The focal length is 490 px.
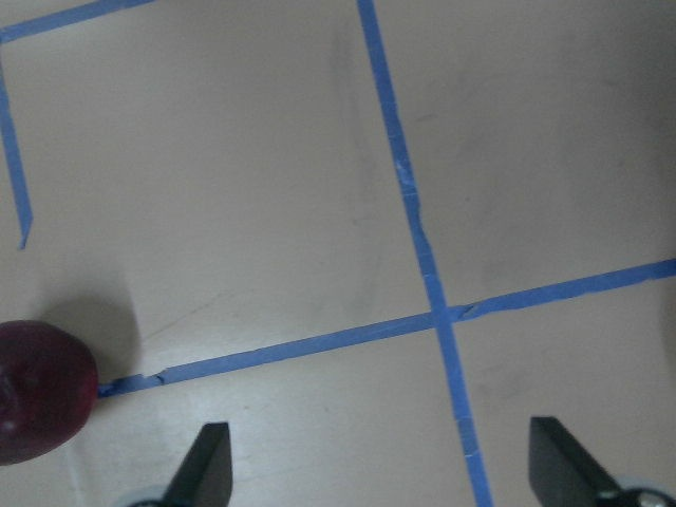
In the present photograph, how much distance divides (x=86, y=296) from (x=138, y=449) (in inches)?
4.08

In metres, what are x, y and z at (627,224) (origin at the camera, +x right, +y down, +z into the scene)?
(0.169, -0.017, 0.289)

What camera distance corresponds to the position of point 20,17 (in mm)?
316

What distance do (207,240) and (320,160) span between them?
0.087 metres

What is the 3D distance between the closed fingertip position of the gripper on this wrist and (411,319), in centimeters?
14.3

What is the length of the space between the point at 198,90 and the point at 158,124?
0.107 ft

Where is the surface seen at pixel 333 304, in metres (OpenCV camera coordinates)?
(-0.004, 0.031, 0.302)

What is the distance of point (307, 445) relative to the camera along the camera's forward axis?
0.997 feet

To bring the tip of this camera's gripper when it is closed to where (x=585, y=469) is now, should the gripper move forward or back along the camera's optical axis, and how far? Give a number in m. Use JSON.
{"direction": "back", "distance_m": 0.046}

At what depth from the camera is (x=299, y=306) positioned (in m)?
0.304

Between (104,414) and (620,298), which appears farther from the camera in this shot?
(104,414)

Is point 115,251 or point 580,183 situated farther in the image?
point 115,251

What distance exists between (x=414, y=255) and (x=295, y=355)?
96mm

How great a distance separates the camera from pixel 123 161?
12.26 inches

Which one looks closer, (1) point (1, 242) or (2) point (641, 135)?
(2) point (641, 135)

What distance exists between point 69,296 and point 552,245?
0.995 feet

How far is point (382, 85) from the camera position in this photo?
11.77 inches

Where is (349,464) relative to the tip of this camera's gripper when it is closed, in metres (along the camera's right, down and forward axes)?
(-0.006, 0.072, 0.142)

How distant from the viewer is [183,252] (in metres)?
0.309

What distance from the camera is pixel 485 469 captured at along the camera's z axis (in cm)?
29.6

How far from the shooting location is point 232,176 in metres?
0.306

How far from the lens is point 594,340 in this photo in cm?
29.1

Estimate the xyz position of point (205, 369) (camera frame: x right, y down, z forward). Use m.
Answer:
(-0.085, 0.073, 0.308)

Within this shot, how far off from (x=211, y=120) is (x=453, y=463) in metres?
0.257

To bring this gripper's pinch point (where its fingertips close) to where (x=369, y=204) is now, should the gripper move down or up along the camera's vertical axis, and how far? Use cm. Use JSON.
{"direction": "up", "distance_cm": 8.8}
